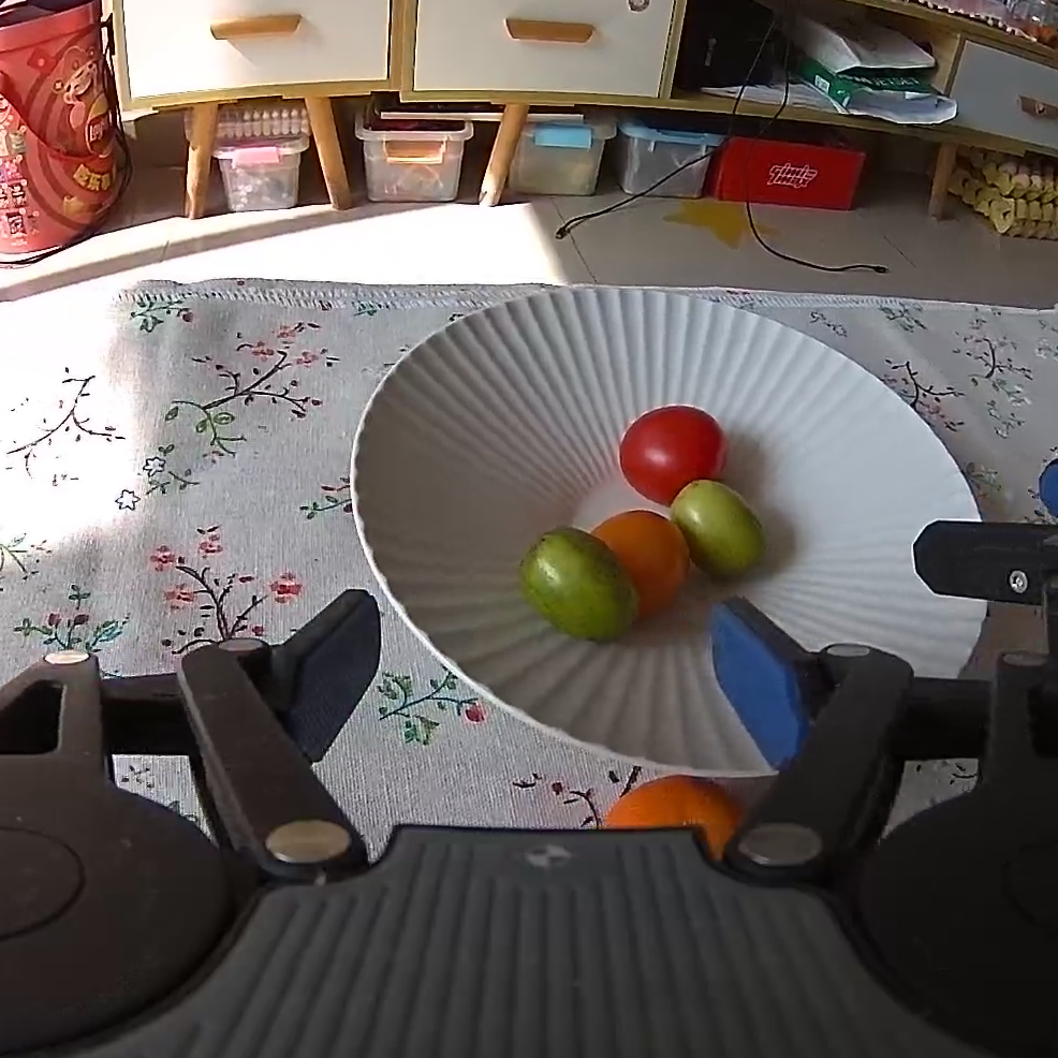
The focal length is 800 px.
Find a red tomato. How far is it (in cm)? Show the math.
Position in the image: (672, 452)
Edge pixels: (624, 477), (718, 425)
Apparent size = sqrt((718 - 624)**2 + (477 - 425)**2) = 107 px
Real size ~ 3.8 cm
Distance from the camera = focal length * real size / apparent size = 800 * 3.8 / 107 = 28.4 cm
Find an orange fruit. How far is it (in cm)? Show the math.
Position in the image: (647, 557)
Edge pixels: (624, 512), (674, 598)
Apparent size = sqrt((674 - 624)**2 + (598 - 512)**2) = 99 px
Real size ~ 3.1 cm
Distance from the camera = focal length * real size / apparent size = 800 * 3.1 / 99 = 25.1 cm
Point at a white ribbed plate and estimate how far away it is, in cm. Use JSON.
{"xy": [870, 380], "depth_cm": 30.4}
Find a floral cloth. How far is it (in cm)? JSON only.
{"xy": [35, 466], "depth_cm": 26.4}
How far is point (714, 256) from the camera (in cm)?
116.7
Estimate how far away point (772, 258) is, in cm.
118.7
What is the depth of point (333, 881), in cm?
5.7
